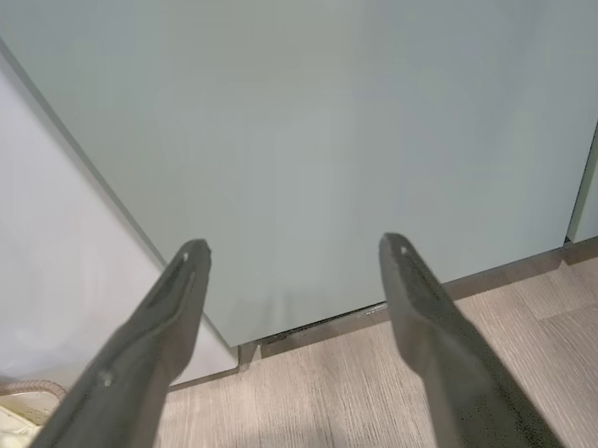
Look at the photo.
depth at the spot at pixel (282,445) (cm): 50
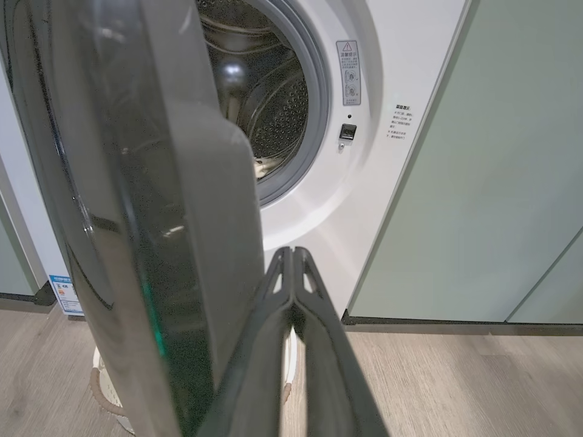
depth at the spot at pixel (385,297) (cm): 63
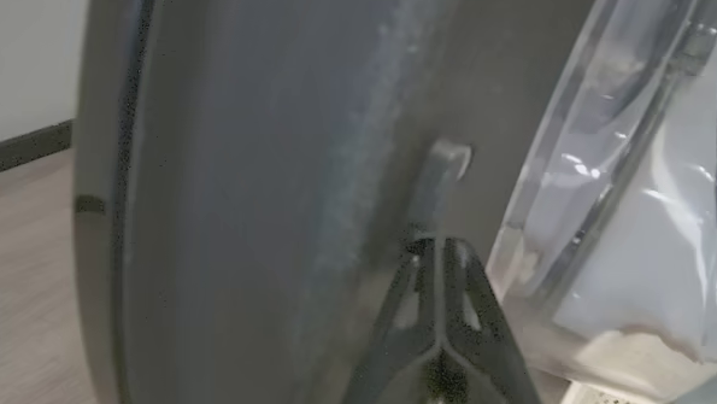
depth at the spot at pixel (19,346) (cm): 70
